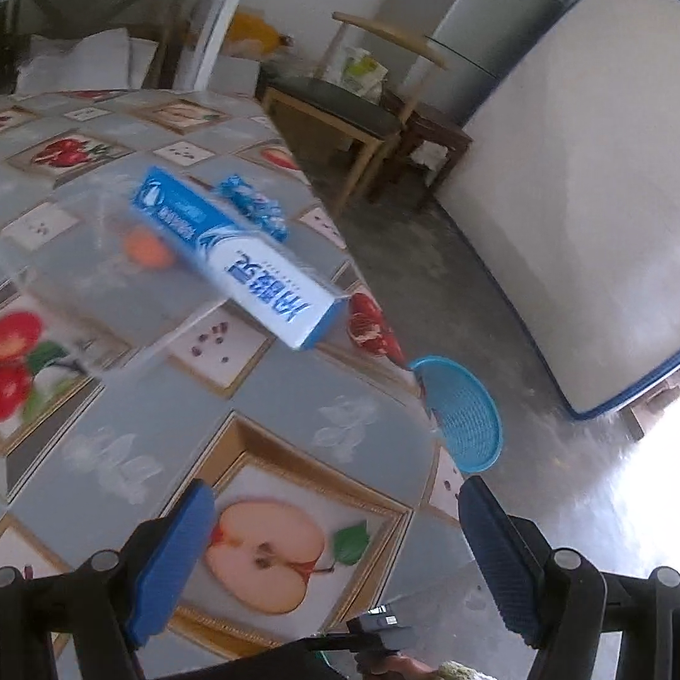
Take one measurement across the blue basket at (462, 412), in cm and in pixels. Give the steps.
Real span ≈ 24.7 cm
Edges: (434, 355), (490, 467)
Apparent span = sqrt((490 - 434)^2 + (467 - 355)^2) = 125 px
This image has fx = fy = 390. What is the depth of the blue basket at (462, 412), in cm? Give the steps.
Depth = focal length * real span / apparent span = 390 * 24.7 / 125 = 77.1 cm
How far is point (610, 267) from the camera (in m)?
1.118
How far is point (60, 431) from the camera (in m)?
0.181
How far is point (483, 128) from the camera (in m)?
1.474
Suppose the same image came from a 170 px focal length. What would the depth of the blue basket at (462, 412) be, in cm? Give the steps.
Depth = focal length * real span / apparent span = 170 * 24.7 / 125 = 33.6 cm
